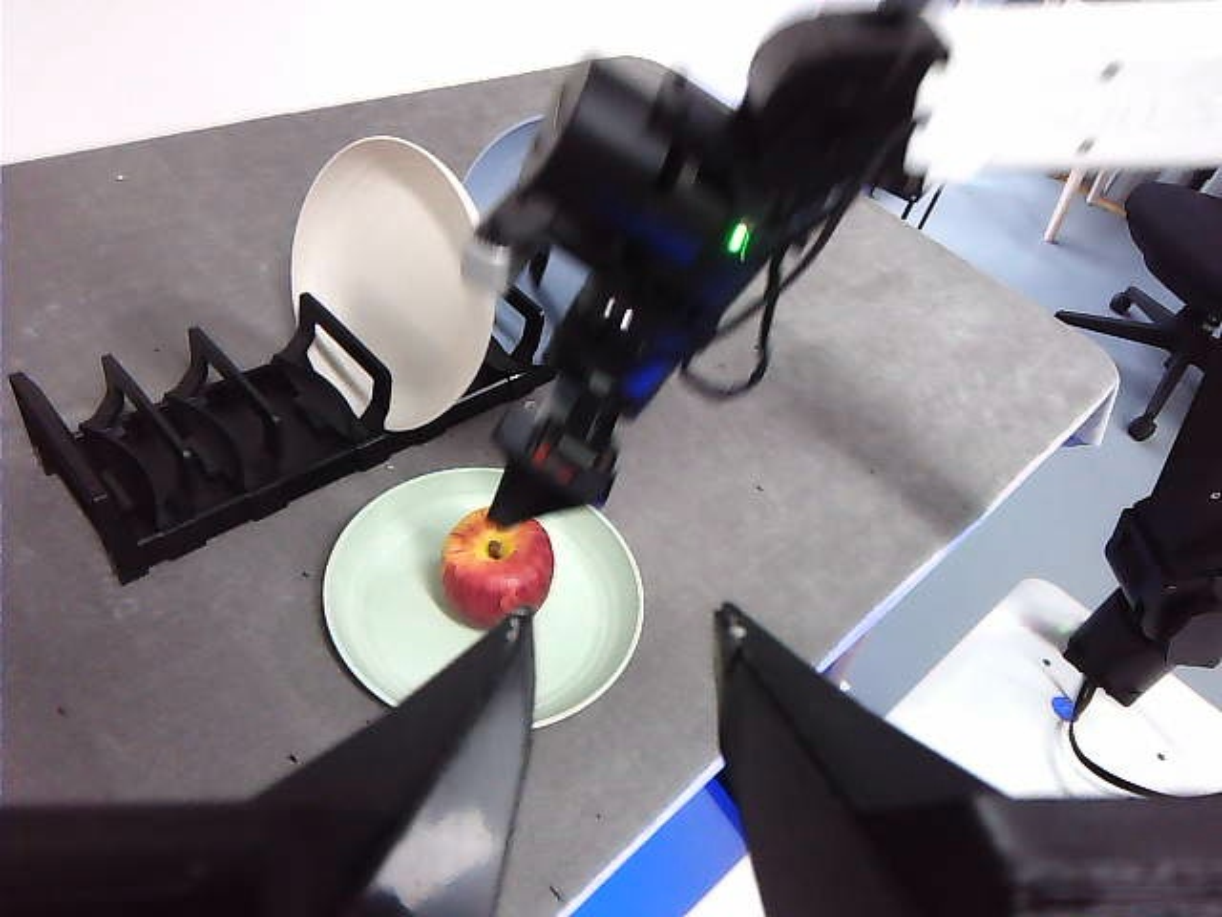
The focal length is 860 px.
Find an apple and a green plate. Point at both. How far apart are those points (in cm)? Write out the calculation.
Apple: pixel (499, 568), depth ≈ 51.9 cm
Green plate: pixel (396, 635), depth ≈ 53.7 cm
Offset in the image plane ≈ 7.9 cm
Depth offset = 53.7 − 51.9 = 1.8 cm
Straight-line distance = √(offset in the image plane² + depth offset²) = √(7.9² + 1.8²) = 8.1 cm
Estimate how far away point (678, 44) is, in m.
1.308
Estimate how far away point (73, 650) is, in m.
0.492
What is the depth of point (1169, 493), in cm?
53.8
